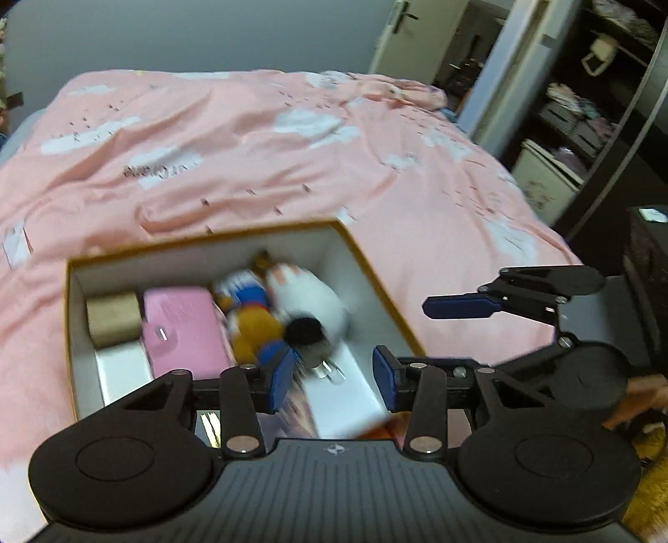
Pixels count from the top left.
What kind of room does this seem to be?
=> A bedroom
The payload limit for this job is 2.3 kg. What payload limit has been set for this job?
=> The payload limit for this job is 2.3 kg.
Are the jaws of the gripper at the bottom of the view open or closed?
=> Open
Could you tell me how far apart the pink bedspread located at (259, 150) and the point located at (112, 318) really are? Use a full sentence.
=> The actual distance between the pink bedspread located at (259, 150) and the point located at (112, 318) is close to 0.402 meters.
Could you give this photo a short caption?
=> A black gripper with blue tips reaches toward an open box of small items and plush toys.
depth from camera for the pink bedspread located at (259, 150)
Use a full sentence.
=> Measured from the camera, the pink bedspread located at (259, 150) is 0.527 meters away.
